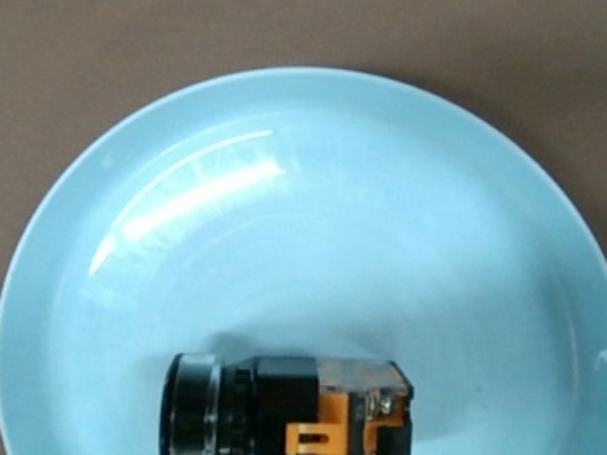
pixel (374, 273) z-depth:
8.1 in
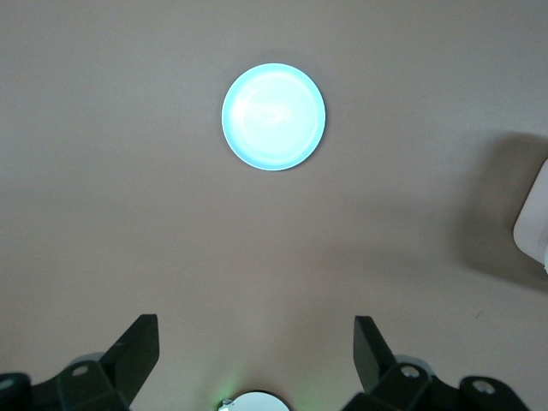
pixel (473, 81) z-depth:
21.9 in
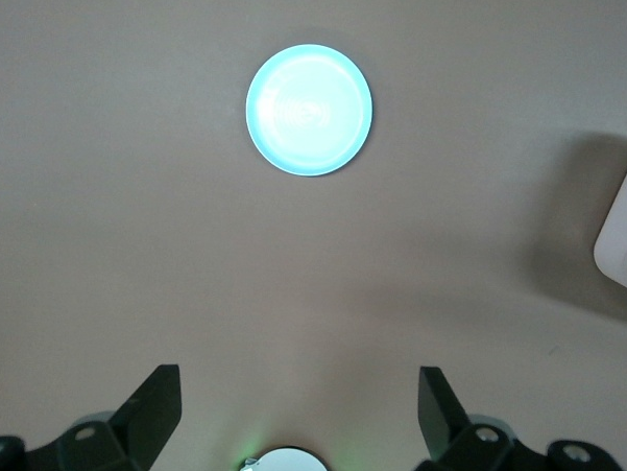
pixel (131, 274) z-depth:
27.0 in
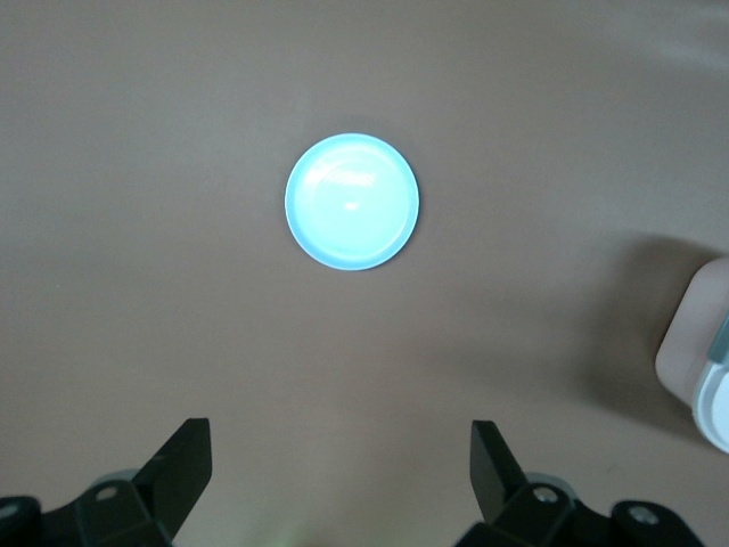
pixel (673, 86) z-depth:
22.3 in
